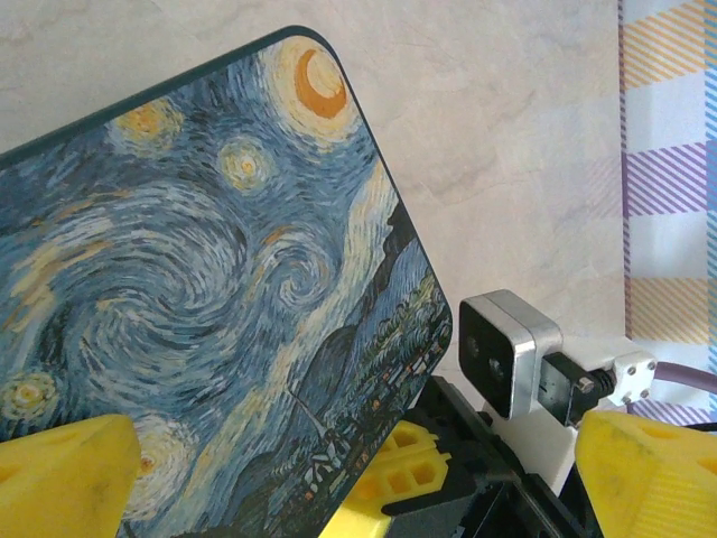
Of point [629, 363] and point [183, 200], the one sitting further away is point [629, 363].
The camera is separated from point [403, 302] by 156mm.
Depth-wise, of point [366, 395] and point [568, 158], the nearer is point [366, 395].
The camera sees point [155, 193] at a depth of 99mm.
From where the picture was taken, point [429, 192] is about 288mm away.
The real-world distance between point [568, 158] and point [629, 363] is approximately 339mm.
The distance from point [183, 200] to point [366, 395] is 84mm.
